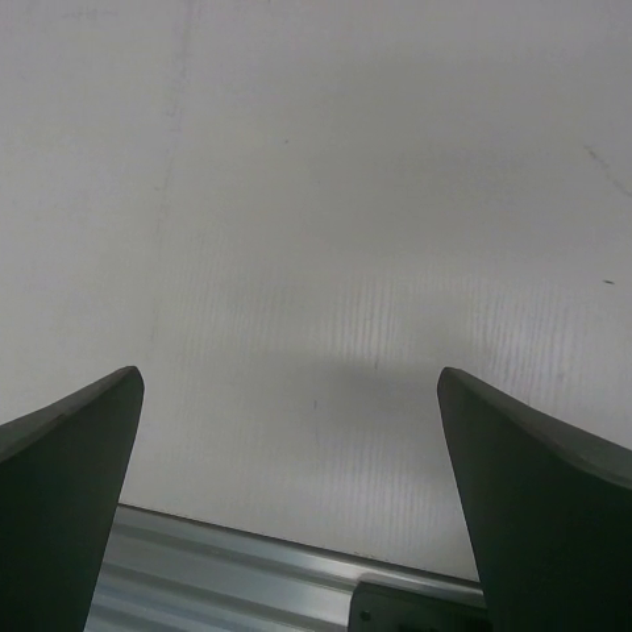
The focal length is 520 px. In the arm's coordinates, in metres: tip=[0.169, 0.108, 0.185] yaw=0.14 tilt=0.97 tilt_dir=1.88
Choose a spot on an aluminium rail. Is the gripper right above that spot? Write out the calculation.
Aluminium rail: at (262, 579)
Where the gripper would land: (359, 369)
Error right in the image ~ -0.065 m
Error up in the image ~ -0.136 m
Image right, in the arm's axes = (cos(yaw), sin(yaw)) = (cos(0.14), sin(0.14)) = (0.990, 0.140)
Image up, in the arm's axes = (-sin(yaw), cos(yaw)) = (-0.140, 0.990)
Move = error right * image right + error up * image up = -0.065 * (0.990, 0.140) + (-0.136) * (-0.140, 0.990) = (-0.045, -0.144) m
Goal = tip + move = (0.169, 0.108) + (-0.045, -0.144) = (0.124, -0.036) m
Length of the move = sqrt((-0.045)**2 + (-0.144)**2) = 0.151 m
Lined up (within 0.02 m)? 0.151 >= 0.02, so no
